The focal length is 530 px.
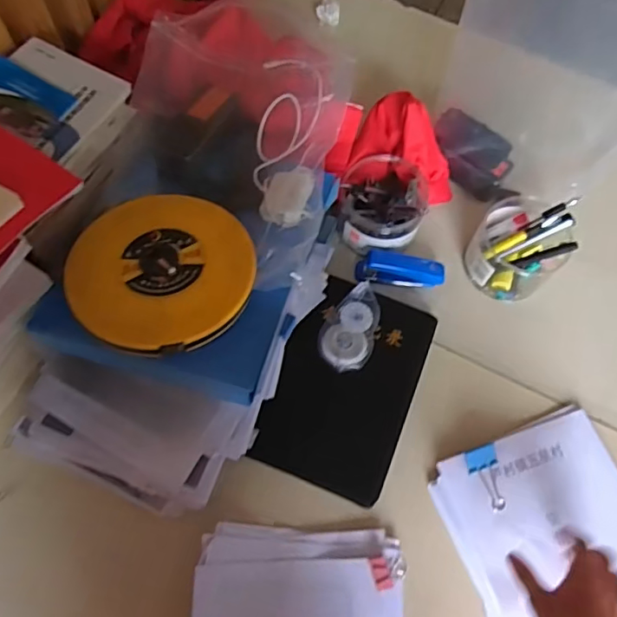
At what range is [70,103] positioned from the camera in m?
0.582

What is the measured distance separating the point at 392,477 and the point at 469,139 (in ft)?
1.621

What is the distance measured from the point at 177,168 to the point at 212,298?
0.209 m

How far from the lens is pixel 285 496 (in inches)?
24.71

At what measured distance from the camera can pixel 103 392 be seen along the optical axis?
1.902 feet

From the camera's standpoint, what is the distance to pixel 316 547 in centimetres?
59.1

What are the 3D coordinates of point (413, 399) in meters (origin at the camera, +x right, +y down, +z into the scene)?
(0.133, 0.114, 0.668)

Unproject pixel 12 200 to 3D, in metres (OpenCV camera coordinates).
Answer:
(-0.268, -0.098, 0.479)

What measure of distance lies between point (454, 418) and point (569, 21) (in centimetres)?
47.3

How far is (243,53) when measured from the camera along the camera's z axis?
73.8cm

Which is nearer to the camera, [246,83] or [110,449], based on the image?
[110,449]

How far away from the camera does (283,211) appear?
596 millimetres

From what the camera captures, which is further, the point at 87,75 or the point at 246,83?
the point at 246,83

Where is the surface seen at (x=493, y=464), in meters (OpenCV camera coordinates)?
(0.223, 0.187, 0.636)

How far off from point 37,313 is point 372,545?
43.5cm

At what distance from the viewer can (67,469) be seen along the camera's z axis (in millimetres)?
620

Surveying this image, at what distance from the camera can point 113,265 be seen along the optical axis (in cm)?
53.2

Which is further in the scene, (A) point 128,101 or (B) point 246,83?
(B) point 246,83

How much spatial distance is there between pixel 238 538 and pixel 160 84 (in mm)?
547

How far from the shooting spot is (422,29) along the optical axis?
35.58 inches

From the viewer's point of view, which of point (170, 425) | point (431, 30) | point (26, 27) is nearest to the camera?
point (170, 425)

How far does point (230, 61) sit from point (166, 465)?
53.2cm

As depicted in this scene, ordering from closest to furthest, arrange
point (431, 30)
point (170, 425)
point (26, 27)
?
point (170, 425) < point (26, 27) < point (431, 30)
